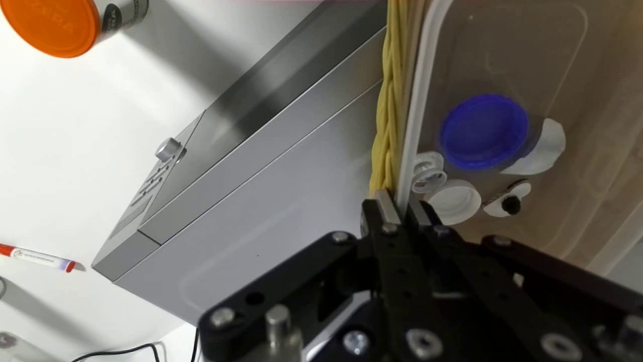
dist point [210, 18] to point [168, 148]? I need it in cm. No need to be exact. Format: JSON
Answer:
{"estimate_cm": 17}
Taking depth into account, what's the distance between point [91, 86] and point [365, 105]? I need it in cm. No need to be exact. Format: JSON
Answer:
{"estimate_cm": 42}
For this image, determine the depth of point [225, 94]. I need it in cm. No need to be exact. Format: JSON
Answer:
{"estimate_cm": 45}
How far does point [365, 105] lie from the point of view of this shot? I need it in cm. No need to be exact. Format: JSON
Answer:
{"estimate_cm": 22}
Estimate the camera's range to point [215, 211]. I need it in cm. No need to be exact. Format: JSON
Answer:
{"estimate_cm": 27}
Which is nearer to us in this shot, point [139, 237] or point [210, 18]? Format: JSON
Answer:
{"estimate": "point [139, 237]"}
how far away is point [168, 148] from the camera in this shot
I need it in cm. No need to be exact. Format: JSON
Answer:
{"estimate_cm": 41}
